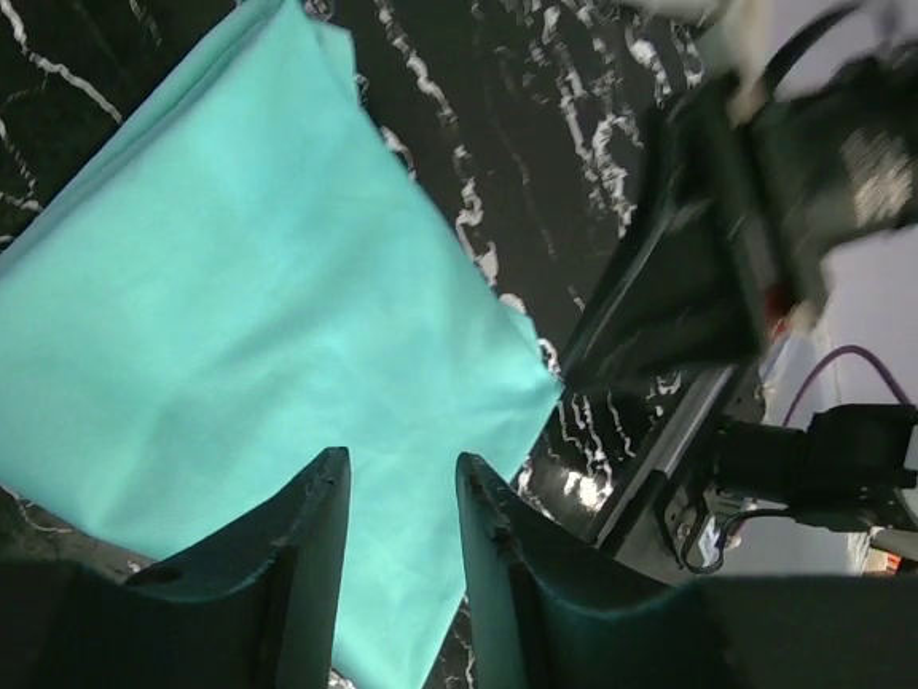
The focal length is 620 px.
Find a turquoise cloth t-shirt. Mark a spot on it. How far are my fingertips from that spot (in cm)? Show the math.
Where the fingertips would meet: at (402, 469), depth ≈ 14.9 cm
Turquoise cloth t-shirt: at (243, 295), depth ≈ 23.1 cm
Forward = object depth − fingertip depth = 23.1 − 14.9 = 8.2 cm
Right of the fingertips ≈ -6.0 cm
Down from the fingertips ≈ -5.4 cm
Distance = √(forward² + right² + down²) = √(8.2² + (-6.0)² + (-5.4)²) = 11.5 cm
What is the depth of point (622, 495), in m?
0.46
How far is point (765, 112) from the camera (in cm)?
19.7
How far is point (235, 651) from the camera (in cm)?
6.0
